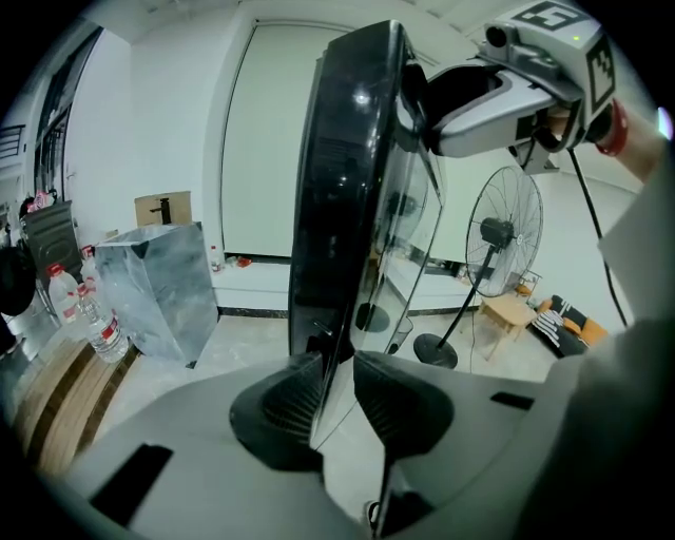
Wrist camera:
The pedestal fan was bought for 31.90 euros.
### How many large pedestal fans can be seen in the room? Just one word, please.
One

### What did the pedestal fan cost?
The pedestal fan cost 31.90 euros.

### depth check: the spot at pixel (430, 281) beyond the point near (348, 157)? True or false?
True

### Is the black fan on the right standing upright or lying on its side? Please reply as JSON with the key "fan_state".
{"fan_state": "upright"}

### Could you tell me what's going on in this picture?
A gripper's dark jaws are closed around a glossy black, glass-like object in a bright white room, with another gripper held by a person at the upper right.

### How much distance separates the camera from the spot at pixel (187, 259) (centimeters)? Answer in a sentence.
The range from the camera to the spot at pixel (187, 259) is 72.9 cm.

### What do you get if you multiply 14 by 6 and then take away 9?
It comes to 75.

